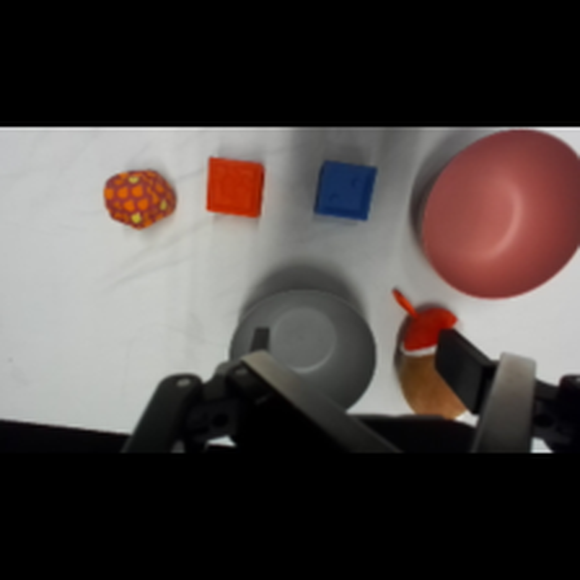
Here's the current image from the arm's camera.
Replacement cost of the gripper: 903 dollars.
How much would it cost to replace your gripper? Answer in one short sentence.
Replacing my gripper would cost 903 dollars.
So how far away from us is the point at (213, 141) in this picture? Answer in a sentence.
The image puts the point at (213, 141) at a depth of 36.8 centimeters.
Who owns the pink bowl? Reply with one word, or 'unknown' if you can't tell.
Unknown
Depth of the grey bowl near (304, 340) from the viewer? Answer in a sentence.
The grey bowl near (304, 340) has a depth from the camera of 42.6 centimeters.
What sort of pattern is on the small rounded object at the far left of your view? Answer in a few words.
Orange and yellow spots
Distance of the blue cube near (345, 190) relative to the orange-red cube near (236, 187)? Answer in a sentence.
Measured point to point, the orange-red cube near (236, 187) and the blue cube near (345, 190) are 11.7 centimeters apart.
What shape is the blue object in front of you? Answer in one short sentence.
The blue object is shaped like a cube.
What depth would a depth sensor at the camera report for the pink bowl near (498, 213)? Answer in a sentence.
The scene depth at the pink bowl near (498, 213) is 38.6 centimeters.
